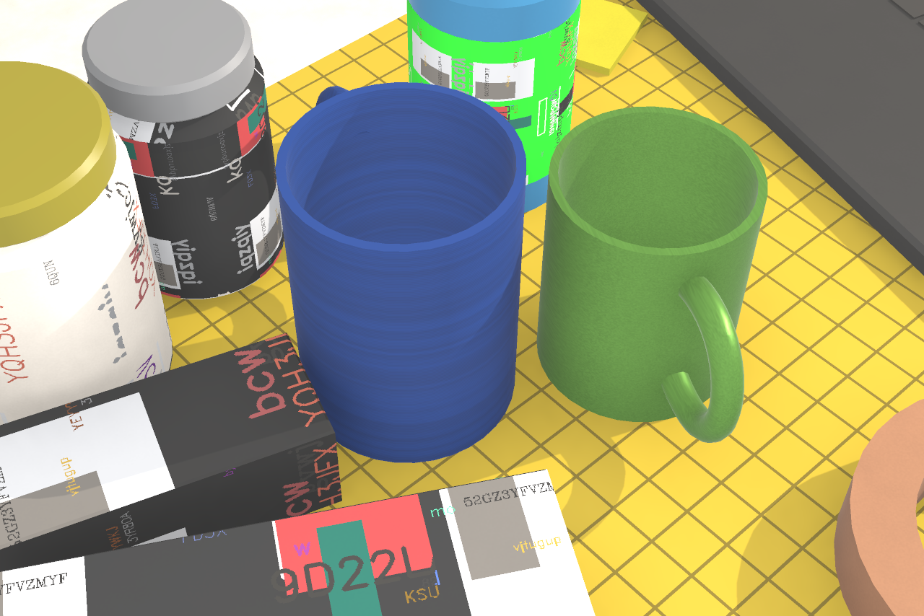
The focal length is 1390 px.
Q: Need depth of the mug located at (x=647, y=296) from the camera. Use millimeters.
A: 431 millimetres.
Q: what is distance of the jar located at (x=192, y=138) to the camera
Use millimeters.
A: 452 millimetres.
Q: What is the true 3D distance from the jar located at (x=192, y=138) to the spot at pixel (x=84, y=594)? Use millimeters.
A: 152 millimetres.
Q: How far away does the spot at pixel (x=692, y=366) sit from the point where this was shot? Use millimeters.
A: 461 millimetres.
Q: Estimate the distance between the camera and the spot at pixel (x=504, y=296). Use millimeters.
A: 430 millimetres.
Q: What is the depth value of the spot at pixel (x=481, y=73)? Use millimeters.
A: 492 millimetres.
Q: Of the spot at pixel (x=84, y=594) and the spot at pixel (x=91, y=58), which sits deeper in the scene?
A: The spot at pixel (x=91, y=58).
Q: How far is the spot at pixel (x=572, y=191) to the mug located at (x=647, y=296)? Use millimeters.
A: 58 millimetres.
